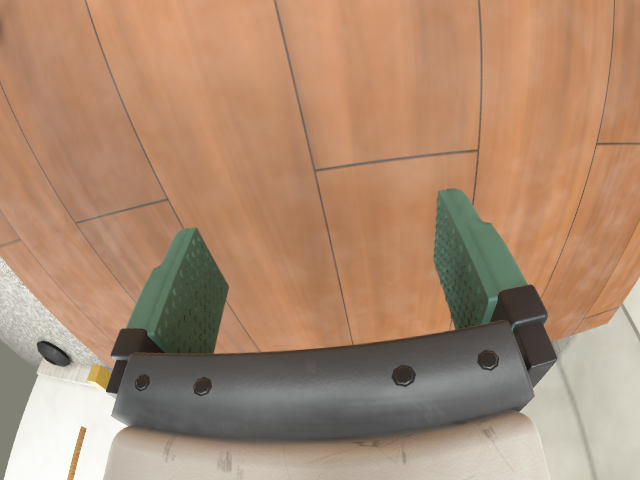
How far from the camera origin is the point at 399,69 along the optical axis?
17.3cm

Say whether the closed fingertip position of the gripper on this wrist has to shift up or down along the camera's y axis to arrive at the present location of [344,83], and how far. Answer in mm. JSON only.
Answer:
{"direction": "up", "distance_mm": 97}

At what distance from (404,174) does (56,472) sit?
3.615 m

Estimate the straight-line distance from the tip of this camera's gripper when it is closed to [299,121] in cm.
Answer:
10.3

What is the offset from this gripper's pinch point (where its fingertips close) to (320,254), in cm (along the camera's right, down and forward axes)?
(0.0, 1.1, 14.5)

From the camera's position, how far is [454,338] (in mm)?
61

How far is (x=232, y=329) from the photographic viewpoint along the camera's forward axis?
35.9cm

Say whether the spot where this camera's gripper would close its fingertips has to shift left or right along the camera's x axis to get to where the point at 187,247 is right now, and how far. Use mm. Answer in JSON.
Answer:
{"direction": "left", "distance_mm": 50}

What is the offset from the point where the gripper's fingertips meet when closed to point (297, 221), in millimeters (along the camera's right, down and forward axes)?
(-18, -16, 121)

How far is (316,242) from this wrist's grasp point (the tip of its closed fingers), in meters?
0.136

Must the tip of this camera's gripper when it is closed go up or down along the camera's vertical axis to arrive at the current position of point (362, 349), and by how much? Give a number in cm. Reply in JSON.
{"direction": "down", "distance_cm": 2.1}

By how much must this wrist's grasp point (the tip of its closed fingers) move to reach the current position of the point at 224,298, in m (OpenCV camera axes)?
(-0.044, 0.025, 0.010)

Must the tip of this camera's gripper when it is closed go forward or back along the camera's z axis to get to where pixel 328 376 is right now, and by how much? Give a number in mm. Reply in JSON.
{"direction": "back", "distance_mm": 70}

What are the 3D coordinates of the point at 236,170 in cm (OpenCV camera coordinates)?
(-6.0, -5.0, 22.2)

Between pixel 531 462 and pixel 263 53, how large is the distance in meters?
0.210

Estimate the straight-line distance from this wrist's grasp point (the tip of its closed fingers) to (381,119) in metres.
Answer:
0.110

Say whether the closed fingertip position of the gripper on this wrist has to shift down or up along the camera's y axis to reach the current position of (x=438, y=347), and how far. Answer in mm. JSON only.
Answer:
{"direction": "down", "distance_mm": 20}

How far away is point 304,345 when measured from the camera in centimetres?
38.0

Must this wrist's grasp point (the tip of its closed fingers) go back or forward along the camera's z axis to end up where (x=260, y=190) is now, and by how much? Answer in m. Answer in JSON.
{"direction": "forward", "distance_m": 0.102}

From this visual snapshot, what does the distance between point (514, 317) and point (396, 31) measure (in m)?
0.167
